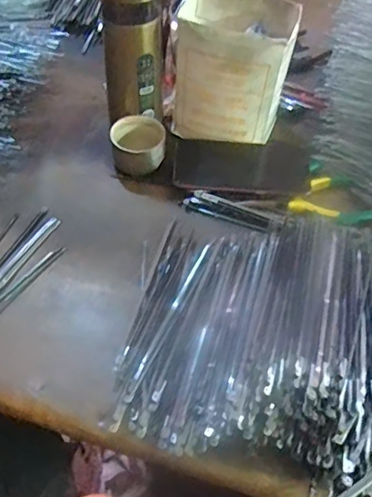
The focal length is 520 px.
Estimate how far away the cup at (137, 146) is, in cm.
61.1
